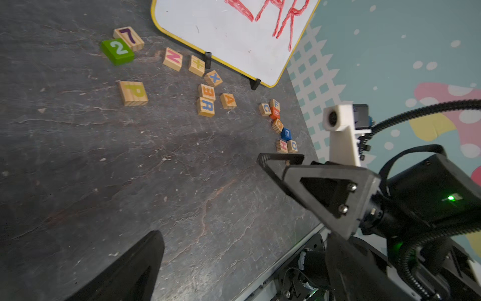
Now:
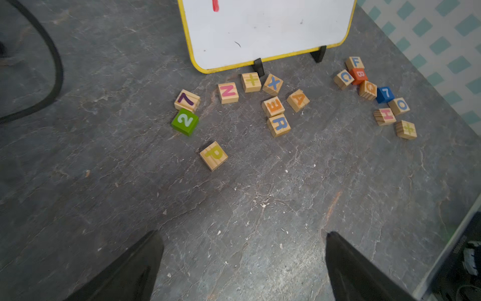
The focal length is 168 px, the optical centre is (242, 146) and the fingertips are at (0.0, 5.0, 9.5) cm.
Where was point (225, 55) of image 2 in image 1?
[183, 28]
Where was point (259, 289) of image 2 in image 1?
[122, 228]
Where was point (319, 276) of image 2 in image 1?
[190, 237]
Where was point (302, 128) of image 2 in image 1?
[224, 121]
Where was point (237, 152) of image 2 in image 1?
[159, 106]
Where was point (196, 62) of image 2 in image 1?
[154, 14]
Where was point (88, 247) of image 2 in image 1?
out of view
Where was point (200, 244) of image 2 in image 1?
[72, 160]
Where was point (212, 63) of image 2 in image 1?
[169, 26]
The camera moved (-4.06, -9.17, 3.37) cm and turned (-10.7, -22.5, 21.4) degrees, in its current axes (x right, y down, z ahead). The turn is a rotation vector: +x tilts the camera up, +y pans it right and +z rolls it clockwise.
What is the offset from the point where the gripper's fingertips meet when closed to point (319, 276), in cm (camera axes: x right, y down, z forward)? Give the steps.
Same point in image 1: (190, 237)
Lens distortion: small
With the camera's turn undone = (190, 237) rotated by (10.7, 22.5, -21.4) degrees = (286, 199)
Shift in y = 199 - 276 = -77 px
Pixels from centre = 199 - 146 = 53 px
Depth = (focal length × move down - pixels from centre × move ahead) / shift = (168 × (-9.17) - 53 × 3.37) / (-77) = (-1540.56 - 178.61) / (-77) = -1719.17 / (-77) = 22.3 cm
Right of the camera ≈ 10.2 cm
Down from the camera ≈ 16.2 cm
From the fingertips = (right, down, depth) - fingertips = (10.2, 16.2, 22.3) - (0.0, 5.0, 9.5) = (10.2, 11.2, 12.8) cm
Between the fingers? no
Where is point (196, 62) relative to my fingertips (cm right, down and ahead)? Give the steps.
Same point in image 1: (154, 14)
Lens distortion: small, but non-square pixels can throw off triangulation
Depth ≈ 26.1 cm
Right of the camera ≈ -7.2 cm
Down from the camera ≈ -12.1 cm
From the fingertips = (right, down, depth) - fingertips = (-7.2, -12.1, 26.1) - (0.0, 5.0, 9.5) = (-7.2, -17.1, 16.6) cm
Between the fingers? no
